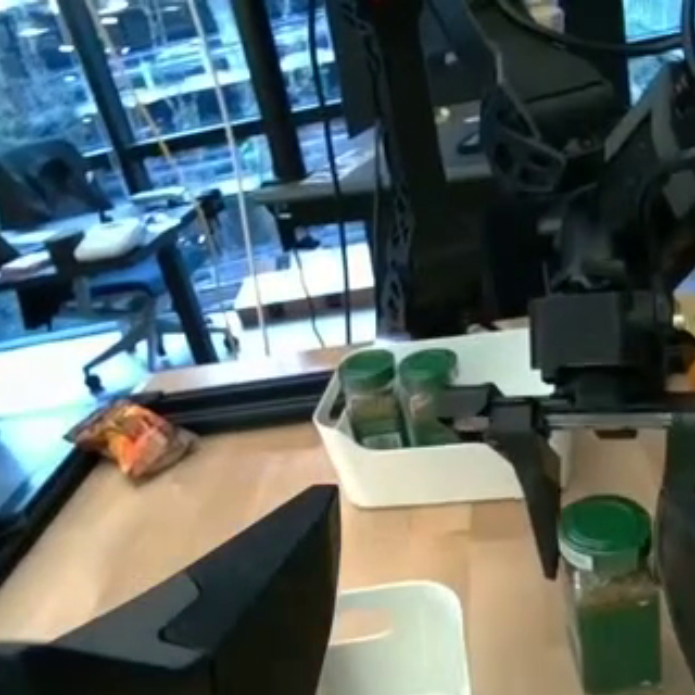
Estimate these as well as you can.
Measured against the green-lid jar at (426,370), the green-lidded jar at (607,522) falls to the right in the image.
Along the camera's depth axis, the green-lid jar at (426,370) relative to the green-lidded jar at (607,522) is farther.
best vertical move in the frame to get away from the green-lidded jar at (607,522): up
